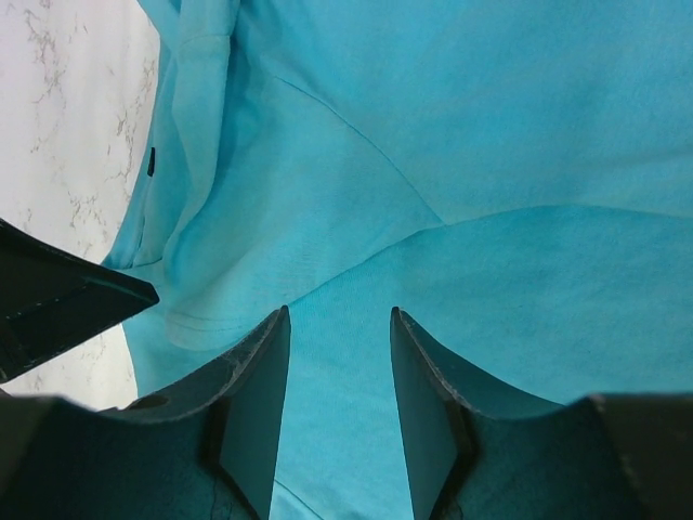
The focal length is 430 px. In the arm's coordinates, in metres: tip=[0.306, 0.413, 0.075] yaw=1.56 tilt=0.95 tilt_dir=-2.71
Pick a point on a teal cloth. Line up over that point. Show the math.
Teal cloth: at (472, 165)
Spot straight below the gripper: (402, 300)
Gap right in the image ~ 0.033 m
Gap up in the image ~ 0.058 m
Image right, in the arm's axes = (cos(yaw), sin(yaw)) = (cos(1.56), sin(1.56)) = (0.011, 1.000)
Image up, in the arm's axes = (-sin(yaw), cos(yaw)) = (-1.000, 0.011)
Move = gap right * image right + gap up * image up = 0.033 * (0.011, 1.000) + 0.058 * (-1.000, 0.011) = (-0.058, 0.034) m
Target = tip + move = (0.306, 0.413) + (-0.058, 0.034) = (0.248, 0.447) m
Distance to move = sqrt((-0.058)**2 + 0.034**2) = 0.067 m
Lined up before moving (within 0.02 m)? 0.067 >= 0.02, so no
